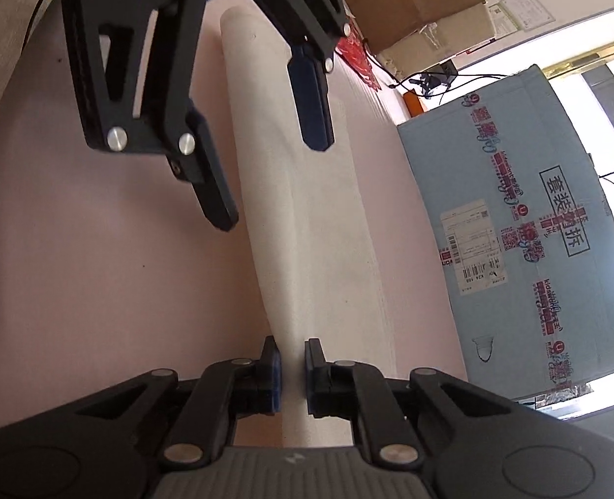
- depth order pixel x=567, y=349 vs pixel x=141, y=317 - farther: Pixel x=567, y=349.
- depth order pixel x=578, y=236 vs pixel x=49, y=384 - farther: Pixel x=578, y=236.
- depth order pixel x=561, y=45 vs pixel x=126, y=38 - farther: Pixel x=561, y=45.
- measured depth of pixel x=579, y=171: 16 inches.
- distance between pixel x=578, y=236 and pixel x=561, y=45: 80 inches.
